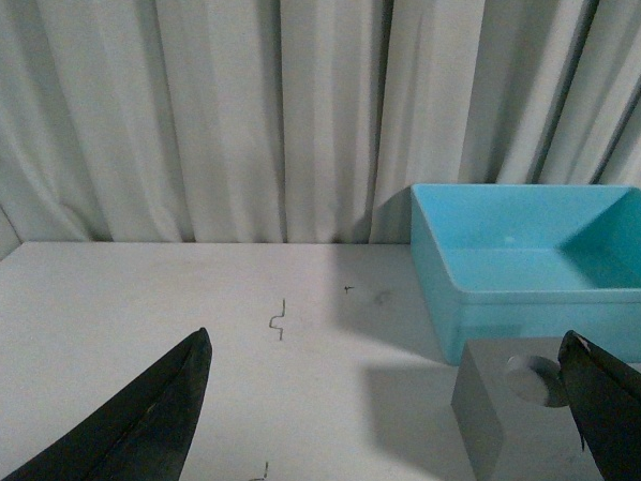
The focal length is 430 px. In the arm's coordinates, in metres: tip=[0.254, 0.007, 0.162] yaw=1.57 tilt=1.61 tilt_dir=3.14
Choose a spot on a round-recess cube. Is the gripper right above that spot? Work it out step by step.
Round-recess cube: pixel (515, 432)
Where the gripper would land: below the picture
Offset right in the picture ≈ 0.116 m
Offset up in the picture ≈ 0.111 m
Picture right, in the arm's axes = (cos(yaw), sin(yaw)) = (cos(1.57), sin(1.57)) = (0.001, 1.000)
Picture up, in the arm's axes = (-sin(yaw), cos(yaw)) = (-1.000, 0.001)
Move = offset right × picture right + offset up × picture up = 0.116 × (0.001, 1.000) + 0.111 × (-1.000, 0.001) = (-0.111, 0.116) m
New position = tip + move = (0.254, 0.007) + (-0.111, 0.116) = (0.143, 0.123) m
Distance to move = √((-0.111)² + 0.116²) = 0.161 m
Lined up (within 0.02 m)? 0.161 ≥ 0.02, so no
